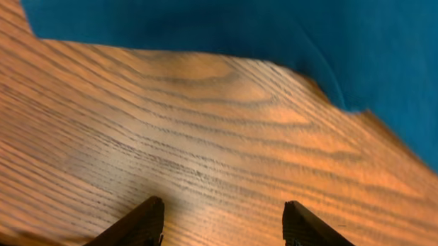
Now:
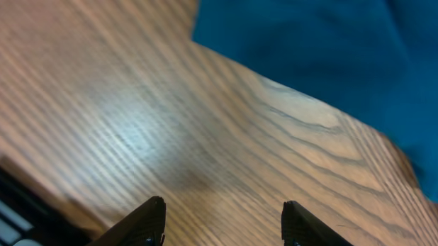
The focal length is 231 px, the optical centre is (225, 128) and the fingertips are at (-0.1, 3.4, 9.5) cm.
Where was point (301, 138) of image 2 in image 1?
[202, 98]
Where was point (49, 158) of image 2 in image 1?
out of view
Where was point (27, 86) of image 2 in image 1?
out of view
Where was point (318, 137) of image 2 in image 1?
[217, 90]
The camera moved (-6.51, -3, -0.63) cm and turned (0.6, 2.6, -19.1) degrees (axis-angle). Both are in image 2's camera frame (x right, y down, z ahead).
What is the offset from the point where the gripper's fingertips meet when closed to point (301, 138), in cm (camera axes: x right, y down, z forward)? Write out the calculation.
Same point in image 1: (202, 98)
Lens distortion: small
Corrected for the turn = (202, 98) rotated by (-0.6, -2.6, 19.1) degrees = (202, 93)
Parallax in x = 202 − 301 = -99 px
Pixels from centre = 202 − 225 = -23 px
Depth = (focal length × move right − pixels from centre × move ahead) / parallax = (231 × (-6.51) − (-23) × (-0.63)) / (-99) = (-1503.81 − 14.49) / (-99) = -1518.3 / (-99) = 15.3 cm
Right of the camera = (x − centre x) × depth / focal length = (301 − 225) × 15.3 / 231 = 5.0 cm
Down from the camera = (y − centre y) × depth / focal length = (138 − 128) × 15.3 / 231 = 0.7 cm
From the fingertips = (right, down, depth) − fingertips = (5.0, 0.7, 15.3) − (-0.1, 3.4, 9.5) = (5.1, -2.7, 5.8) cm
Would closing now pinch that exact spot? no
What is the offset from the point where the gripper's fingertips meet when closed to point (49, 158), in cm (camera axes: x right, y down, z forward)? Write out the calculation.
Same point in image 1: out of view, so can't triangulate
Depth ≈ 16.3 cm
Right of the camera ≈ -12.6 cm
Down from the camera ≈ 2.2 cm
From the fingertips = (right, down, depth) − fingertips = (-12.6, 2.2, 16.3) − (-0.1, 3.4, 9.5) = (-12.5, -1.2, 6.8) cm
Would closing now pinch that exact spot? no
